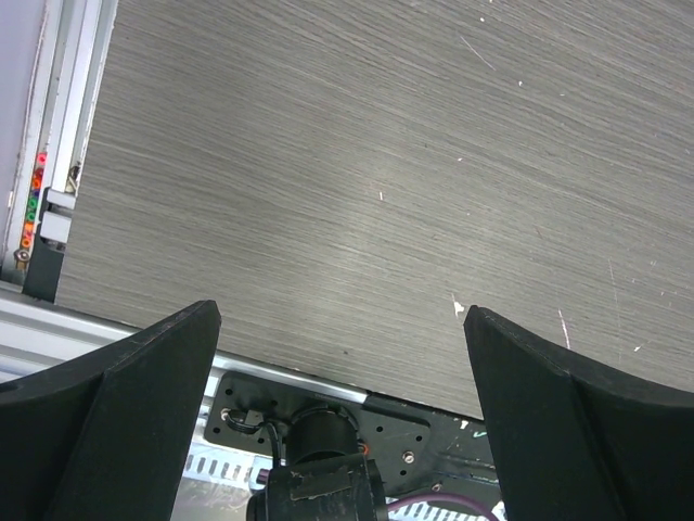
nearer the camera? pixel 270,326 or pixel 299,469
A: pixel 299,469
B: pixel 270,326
A: pixel 299,469
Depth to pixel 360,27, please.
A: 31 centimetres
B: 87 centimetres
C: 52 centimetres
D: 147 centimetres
A: 31 centimetres
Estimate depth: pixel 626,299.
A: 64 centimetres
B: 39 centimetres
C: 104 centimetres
B: 39 centimetres
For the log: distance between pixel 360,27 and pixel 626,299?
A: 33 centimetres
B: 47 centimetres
A: 33 centimetres
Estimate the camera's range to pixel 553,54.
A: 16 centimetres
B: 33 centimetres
B: 33 centimetres
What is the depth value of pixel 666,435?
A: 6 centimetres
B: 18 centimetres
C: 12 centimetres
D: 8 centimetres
A: 6 centimetres
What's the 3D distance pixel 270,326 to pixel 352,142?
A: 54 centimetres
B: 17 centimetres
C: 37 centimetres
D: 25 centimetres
B: 17 centimetres
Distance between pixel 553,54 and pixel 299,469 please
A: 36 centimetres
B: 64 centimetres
A: 36 centimetres
